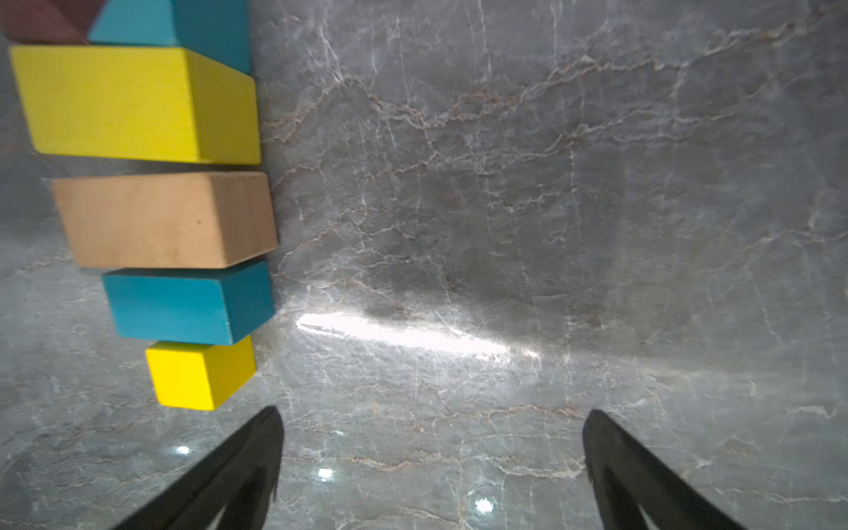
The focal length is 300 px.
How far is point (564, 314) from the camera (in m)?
0.117
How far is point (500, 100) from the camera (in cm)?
10.3
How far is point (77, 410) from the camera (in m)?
0.165
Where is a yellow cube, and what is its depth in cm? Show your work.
Position in the image: (198, 374)
Endpoints: (199, 344), (203, 410)
Apparent span = √((203 - 199)² + (410 - 344)²) = 66 px
True span ≈ 2.7 cm
Depth = focal length · true span / apparent span = 300 · 2.7 / 66 = 12.3 cm
